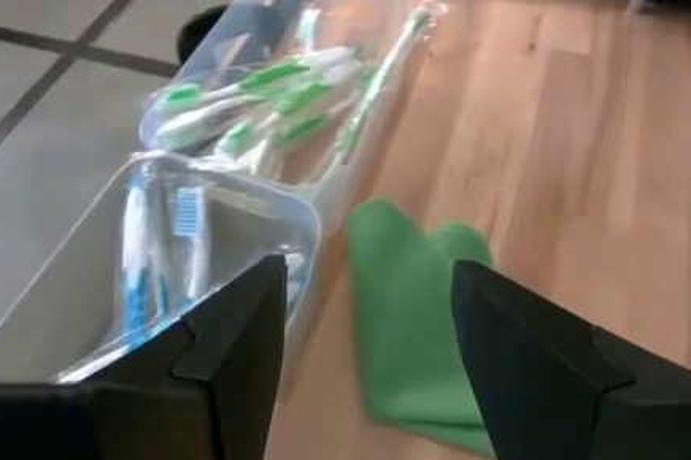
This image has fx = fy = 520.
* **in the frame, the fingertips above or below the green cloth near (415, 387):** Above.
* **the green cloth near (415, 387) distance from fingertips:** 212 mm.
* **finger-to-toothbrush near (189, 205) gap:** 218 mm.
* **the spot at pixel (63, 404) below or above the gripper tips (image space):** Below.
